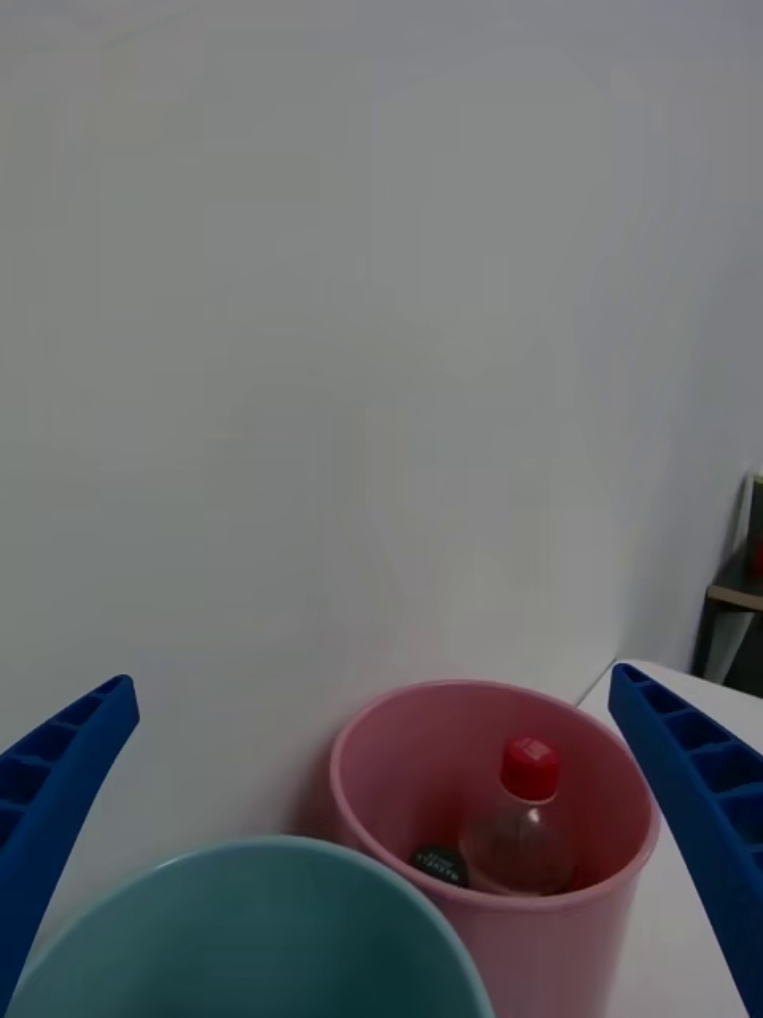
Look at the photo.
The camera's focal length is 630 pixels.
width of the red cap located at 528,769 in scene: 3 cm.
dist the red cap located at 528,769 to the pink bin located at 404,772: 8 cm.
